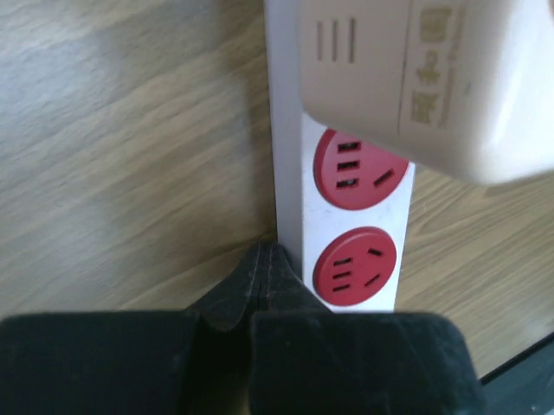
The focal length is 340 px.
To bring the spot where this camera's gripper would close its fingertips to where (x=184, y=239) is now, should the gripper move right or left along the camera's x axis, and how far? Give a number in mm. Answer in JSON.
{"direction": "left", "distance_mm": 33}

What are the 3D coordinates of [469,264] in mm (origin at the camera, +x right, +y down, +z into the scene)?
(118, 33, 208)

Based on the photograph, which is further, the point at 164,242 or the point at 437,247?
the point at 437,247

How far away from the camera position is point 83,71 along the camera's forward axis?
0.102 m

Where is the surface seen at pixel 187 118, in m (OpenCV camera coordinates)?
(-0.032, -0.033, 0.118)

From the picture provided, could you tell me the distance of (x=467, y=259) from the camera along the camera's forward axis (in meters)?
0.205

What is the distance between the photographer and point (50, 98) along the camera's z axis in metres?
0.103

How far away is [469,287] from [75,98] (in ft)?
0.771

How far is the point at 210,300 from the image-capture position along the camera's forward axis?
84 mm

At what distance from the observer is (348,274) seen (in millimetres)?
127

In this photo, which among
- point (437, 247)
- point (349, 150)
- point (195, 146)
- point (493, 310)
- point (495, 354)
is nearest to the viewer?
point (349, 150)

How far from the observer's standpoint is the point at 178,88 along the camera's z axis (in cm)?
11.3

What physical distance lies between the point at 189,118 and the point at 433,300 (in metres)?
0.181

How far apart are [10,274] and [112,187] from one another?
0.049m

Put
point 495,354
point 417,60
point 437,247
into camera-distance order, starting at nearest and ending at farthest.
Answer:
point 417,60 → point 437,247 → point 495,354

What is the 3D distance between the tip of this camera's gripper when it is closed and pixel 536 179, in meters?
0.165

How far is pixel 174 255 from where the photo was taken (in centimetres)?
13.9

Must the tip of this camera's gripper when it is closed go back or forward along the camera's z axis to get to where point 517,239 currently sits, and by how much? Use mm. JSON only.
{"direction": "forward", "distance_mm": 64}

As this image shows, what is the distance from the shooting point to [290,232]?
0.128m

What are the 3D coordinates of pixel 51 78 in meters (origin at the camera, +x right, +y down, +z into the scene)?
(-0.068, -0.040, 0.100)

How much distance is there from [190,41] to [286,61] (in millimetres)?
33

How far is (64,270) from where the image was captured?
126 mm

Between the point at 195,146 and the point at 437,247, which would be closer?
the point at 195,146

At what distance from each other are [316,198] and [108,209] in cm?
7.5

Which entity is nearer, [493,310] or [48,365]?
[48,365]

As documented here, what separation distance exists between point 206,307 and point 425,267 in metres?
0.155

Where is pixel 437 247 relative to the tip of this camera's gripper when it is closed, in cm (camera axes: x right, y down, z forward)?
(9.5, 0.4, 4.2)
